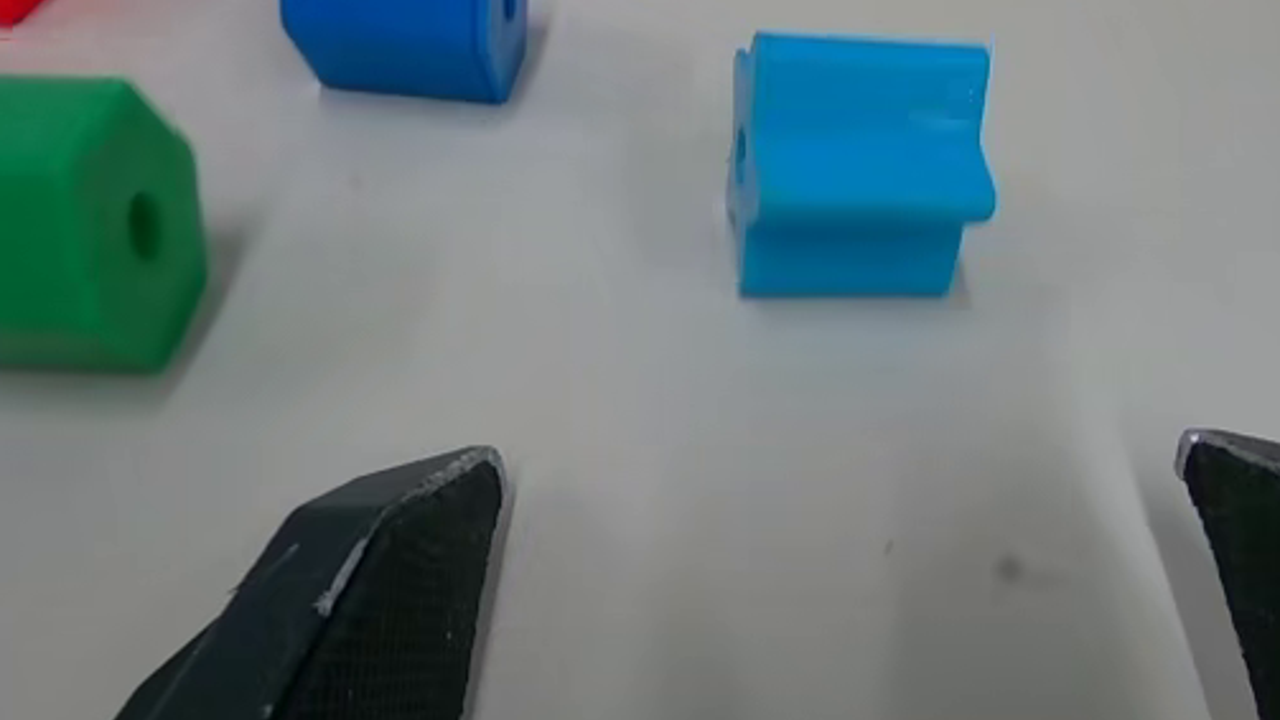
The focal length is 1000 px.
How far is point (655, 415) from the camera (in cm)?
12.1
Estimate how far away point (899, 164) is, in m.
0.12
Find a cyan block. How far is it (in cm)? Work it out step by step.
Location: (861, 166)
Opposite edges: (861, 39), (861, 293)
Span in pixels = 293 − 39 = 254 px
Actual span ≈ 3.3 cm
Distance from the camera = focal length × actual span ÷ span in pixels = 1000 × 3.3 ÷ 254 = 13.0 cm
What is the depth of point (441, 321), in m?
0.13
